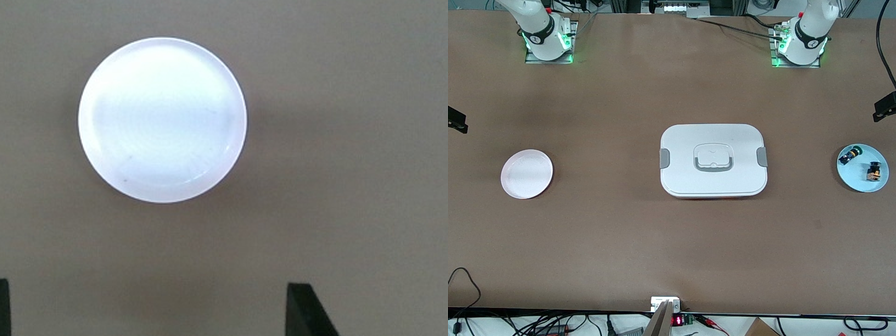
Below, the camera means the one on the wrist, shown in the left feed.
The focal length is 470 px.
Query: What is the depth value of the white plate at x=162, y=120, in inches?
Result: about 20.8 in
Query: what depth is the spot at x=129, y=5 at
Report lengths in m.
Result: about 0.493 m
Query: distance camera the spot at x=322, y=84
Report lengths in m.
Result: about 0.537 m
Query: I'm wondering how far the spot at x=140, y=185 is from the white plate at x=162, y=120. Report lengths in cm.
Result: about 7.8 cm
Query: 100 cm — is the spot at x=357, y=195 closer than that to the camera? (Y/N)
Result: Y
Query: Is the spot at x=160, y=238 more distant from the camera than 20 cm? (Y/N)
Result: Y
